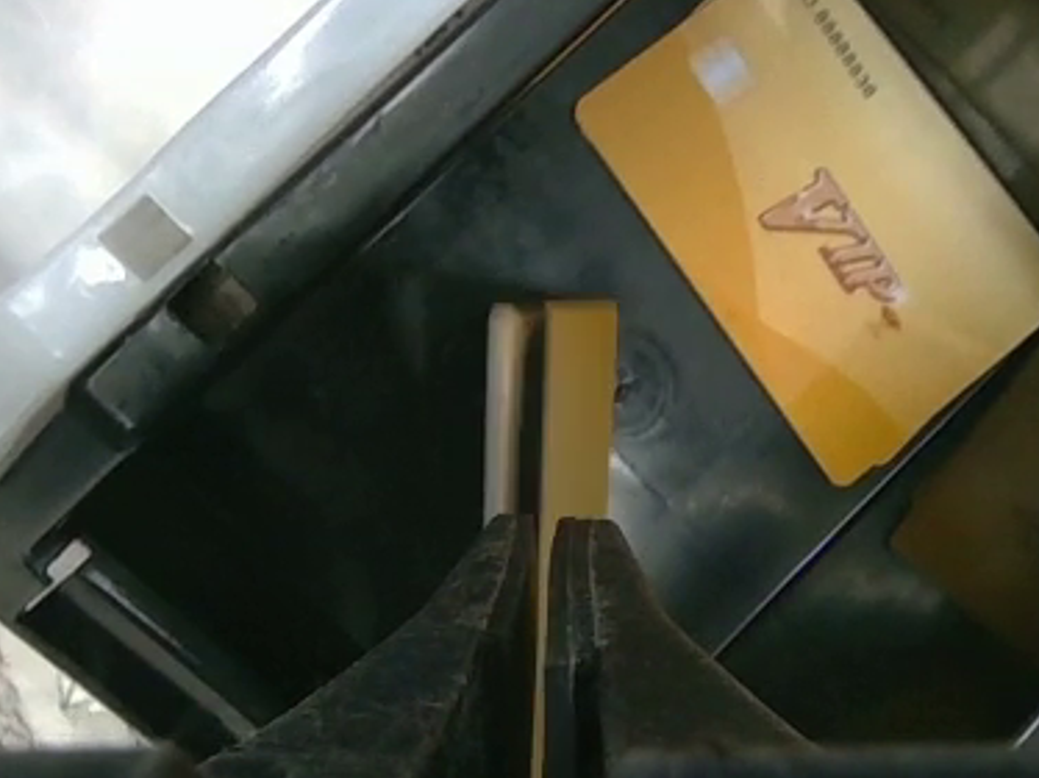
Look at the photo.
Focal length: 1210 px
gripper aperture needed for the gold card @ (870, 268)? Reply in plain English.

5.7 centimetres or so.

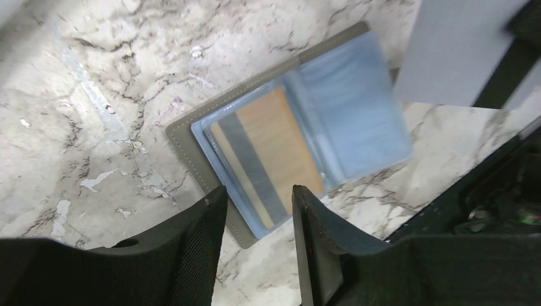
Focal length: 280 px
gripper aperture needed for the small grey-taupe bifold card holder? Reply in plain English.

10.1 centimetres or so.

